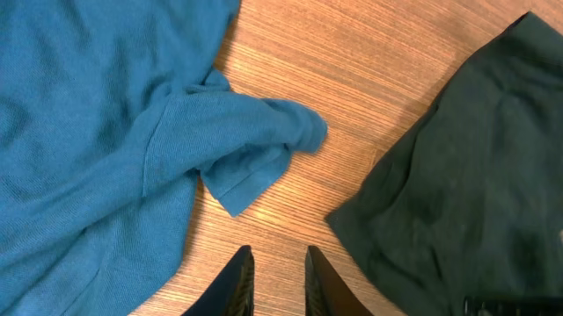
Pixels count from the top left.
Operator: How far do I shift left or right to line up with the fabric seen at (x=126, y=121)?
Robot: 111 mm to the left.
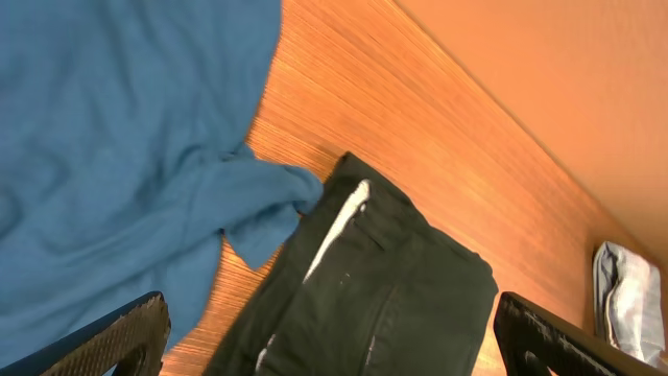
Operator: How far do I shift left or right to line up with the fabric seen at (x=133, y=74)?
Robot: 149 mm to the left.
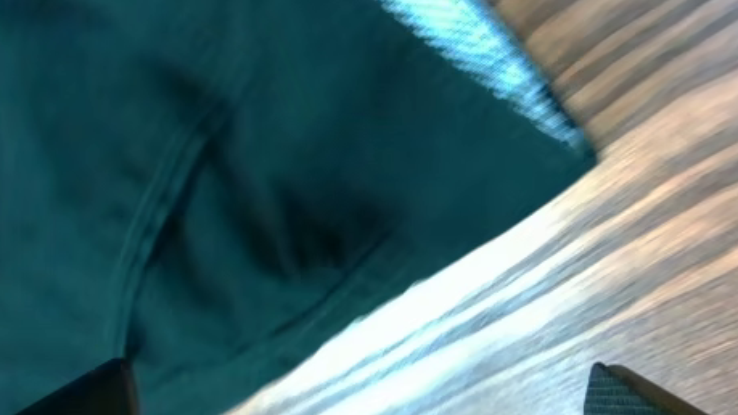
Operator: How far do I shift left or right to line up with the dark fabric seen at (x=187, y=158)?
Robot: 46 mm to the left.
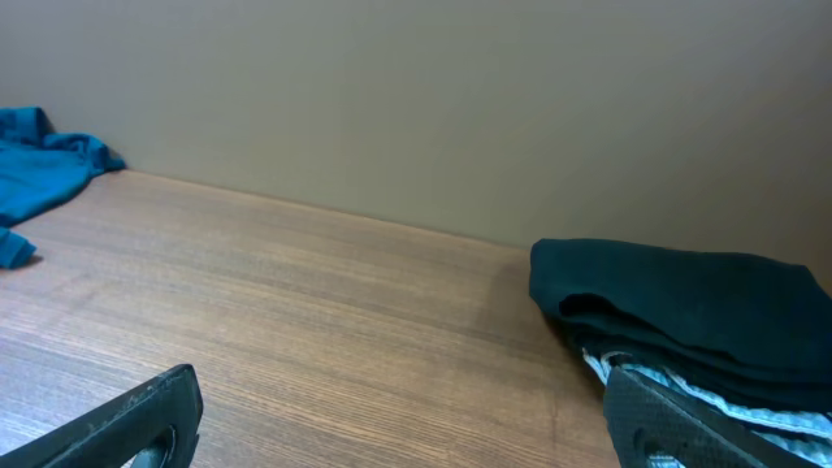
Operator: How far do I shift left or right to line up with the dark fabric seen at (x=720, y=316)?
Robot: 271 mm to the right.
